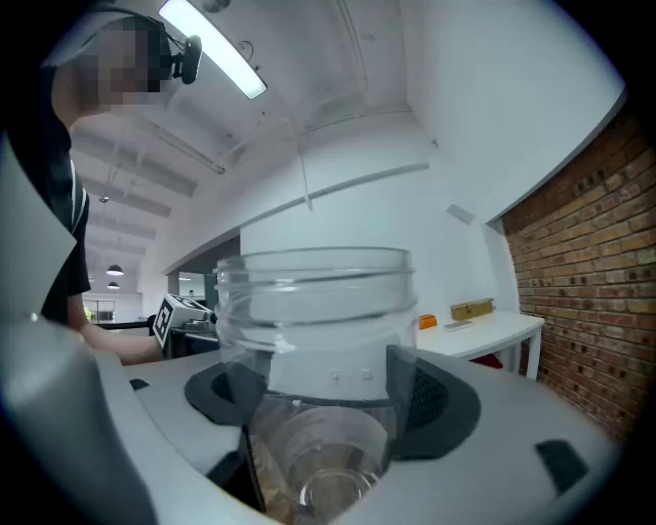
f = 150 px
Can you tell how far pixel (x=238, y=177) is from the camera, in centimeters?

I'd estimate 192.6cm.

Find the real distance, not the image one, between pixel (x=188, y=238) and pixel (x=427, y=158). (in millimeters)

Straight line: 3726mm.

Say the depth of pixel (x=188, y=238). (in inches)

Roughly 88.7in.

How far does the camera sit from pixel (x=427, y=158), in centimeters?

Pixel (x=427, y=158) sits about 112.9cm away.

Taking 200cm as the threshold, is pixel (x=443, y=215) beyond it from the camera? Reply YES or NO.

NO.

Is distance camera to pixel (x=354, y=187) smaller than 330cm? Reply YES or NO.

YES.

